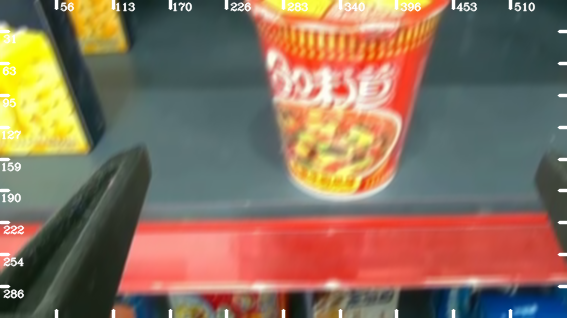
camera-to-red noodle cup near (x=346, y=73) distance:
20.2 centimeters.
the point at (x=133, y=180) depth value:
11.8 centimeters.
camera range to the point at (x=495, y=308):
49.8 centimeters.
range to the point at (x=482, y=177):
25.9 centimeters.
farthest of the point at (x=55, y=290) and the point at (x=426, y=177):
The point at (x=426, y=177).
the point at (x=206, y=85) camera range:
34.9 centimeters.
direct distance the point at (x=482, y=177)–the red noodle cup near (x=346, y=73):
10.7 centimeters.
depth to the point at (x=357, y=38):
19.0 centimeters.
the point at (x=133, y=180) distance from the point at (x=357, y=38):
10.8 centimeters.
